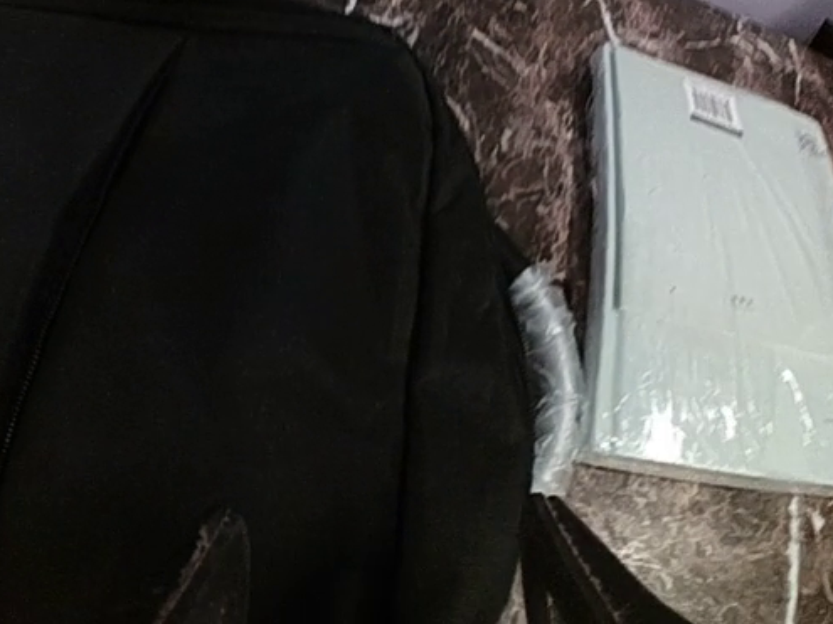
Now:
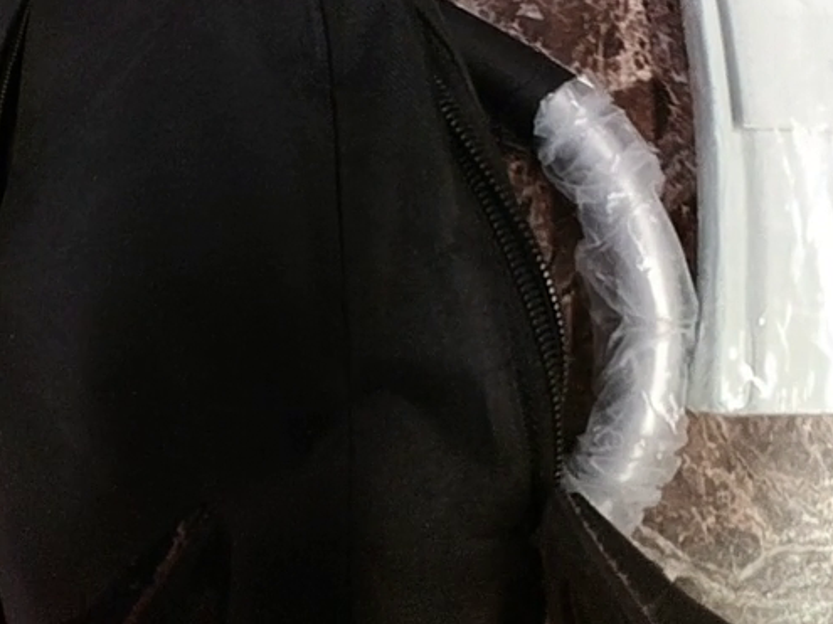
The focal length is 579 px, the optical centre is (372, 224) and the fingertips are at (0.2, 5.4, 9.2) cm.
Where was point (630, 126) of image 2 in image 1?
[561, 296]
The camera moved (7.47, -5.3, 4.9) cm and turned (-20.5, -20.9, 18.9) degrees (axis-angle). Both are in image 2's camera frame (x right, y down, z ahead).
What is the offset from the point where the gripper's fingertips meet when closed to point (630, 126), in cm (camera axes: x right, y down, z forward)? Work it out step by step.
Match in image 1: (561, 296)
Lens distortion: noticeable, but triangulation still works here
Corrected for the turn = (561, 296) rotated by (20.5, 20.9, -18.9) degrees = (834, -48)
Parallax in x = 834 − 630 = 204 px
Pixels from centre = 834 − 372 = 462 px
Depth = (focal length × move right − pixels from centre × move ahead) / parallax = (579 × 7.47 − 462 × 4.9) / 204 = (4325.13 − 2263.8) / 204 = 2061.33 / 204 = 10.1 cm
Right of the camera ≈ 4.9 cm
Down from the camera ≈ -1.8 cm
From the fingertips = (right, down, depth) − fingertips = (4.9, -1.8, 10.1) − (0.2, 5.4, 9.2) = (4.7, -7.2, 0.9) cm
Would the fingertips close on that exact spot? no
